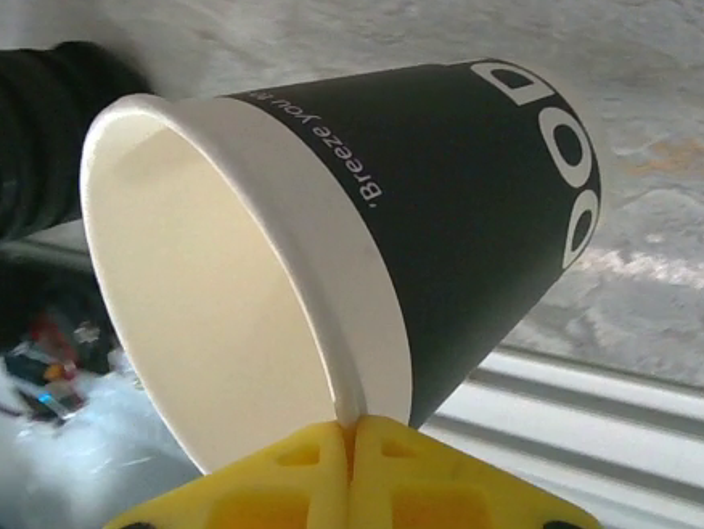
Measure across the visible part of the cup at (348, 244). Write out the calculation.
Actual size ≈ 12.3 cm
Opposite edges: (105, 297), (602, 190)
Apparent size = sqrt((602 - 105)^2 + (297 - 190)^2) = 508 px
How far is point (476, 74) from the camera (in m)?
0.144
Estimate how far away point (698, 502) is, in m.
0.244
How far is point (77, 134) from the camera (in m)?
0.289
